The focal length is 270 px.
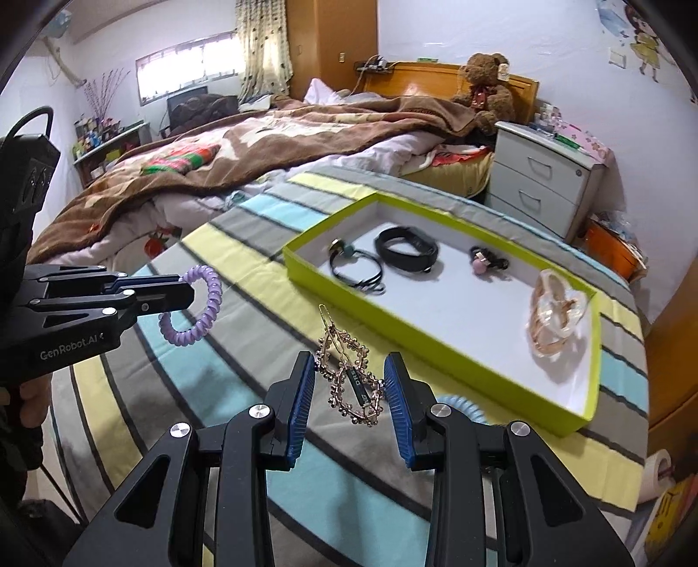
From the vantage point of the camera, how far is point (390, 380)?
10.4cm

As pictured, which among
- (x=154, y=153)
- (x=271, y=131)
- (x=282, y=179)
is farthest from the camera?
(x=154, y=153)

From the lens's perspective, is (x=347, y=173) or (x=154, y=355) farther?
(x=347, y=173)

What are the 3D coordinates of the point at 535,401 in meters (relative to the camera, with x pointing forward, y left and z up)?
(0.127, -0.117, -0.067)

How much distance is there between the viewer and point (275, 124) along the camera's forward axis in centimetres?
116.0

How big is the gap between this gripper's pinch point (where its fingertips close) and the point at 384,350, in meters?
0.067

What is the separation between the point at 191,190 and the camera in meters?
0.511

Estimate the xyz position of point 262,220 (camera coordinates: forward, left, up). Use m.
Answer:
(0.324, 0.108, 0.092)

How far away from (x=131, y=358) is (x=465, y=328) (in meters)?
0.292

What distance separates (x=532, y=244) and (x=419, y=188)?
0.192 meters

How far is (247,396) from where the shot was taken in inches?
6.53

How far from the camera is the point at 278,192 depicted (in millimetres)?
386

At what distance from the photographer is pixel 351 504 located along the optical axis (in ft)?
0.385

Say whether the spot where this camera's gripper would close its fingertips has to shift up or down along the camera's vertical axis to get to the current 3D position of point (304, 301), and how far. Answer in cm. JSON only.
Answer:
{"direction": "up", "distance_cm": 2.9}

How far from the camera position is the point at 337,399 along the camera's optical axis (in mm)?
117

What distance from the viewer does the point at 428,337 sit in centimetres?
16.1

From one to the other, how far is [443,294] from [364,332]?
0.080 metres

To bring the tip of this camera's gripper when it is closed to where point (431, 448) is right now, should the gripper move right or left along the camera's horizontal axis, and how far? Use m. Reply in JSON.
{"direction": "right", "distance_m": 0.023}

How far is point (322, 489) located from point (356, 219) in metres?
0.259

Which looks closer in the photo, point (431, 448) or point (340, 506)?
point (431, 448)

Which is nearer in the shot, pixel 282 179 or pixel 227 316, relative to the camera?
pixel 227 316

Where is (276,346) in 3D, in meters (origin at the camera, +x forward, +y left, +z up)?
(0.195, 0.053, -0.041)

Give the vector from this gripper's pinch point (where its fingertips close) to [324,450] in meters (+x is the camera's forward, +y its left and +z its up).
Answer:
(0.012, 0.015, -0.058)

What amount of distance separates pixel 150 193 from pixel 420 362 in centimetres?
68.1

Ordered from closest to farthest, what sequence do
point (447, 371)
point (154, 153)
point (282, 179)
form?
point (447, 371) < point (282, 179) < point (154, 153)

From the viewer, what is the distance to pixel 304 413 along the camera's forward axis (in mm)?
87

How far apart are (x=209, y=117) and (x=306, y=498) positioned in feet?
8.389
